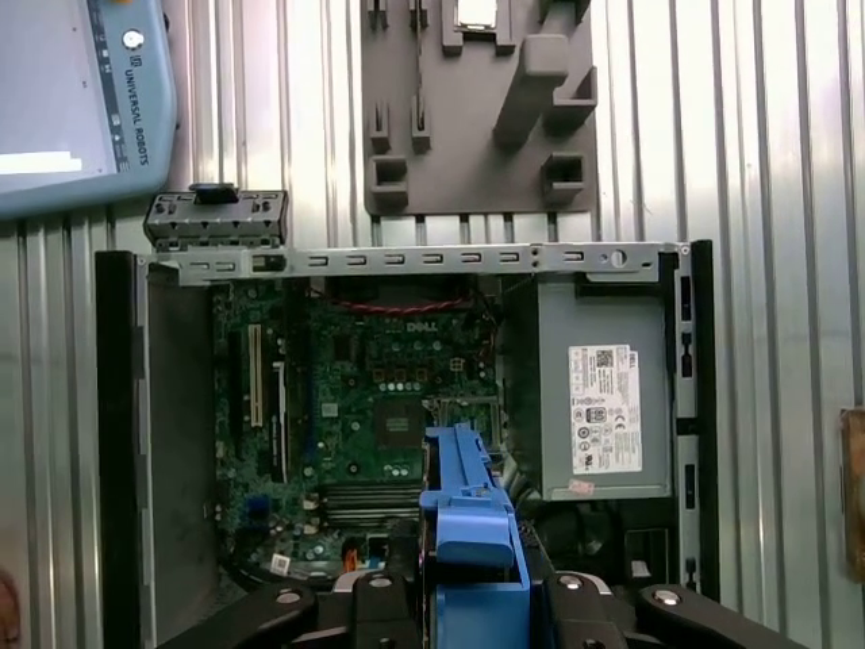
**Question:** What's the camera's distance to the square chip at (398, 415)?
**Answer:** 458 mm

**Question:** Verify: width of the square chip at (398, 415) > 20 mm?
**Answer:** Yes

